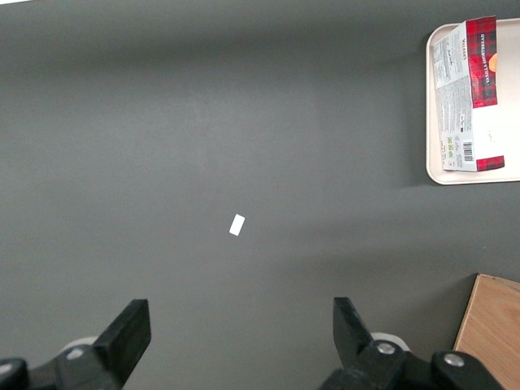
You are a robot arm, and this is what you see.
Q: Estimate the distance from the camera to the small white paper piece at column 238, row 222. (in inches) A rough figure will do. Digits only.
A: 23
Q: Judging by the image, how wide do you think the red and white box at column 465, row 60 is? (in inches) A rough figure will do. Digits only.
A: 4
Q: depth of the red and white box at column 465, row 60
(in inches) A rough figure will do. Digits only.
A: 17
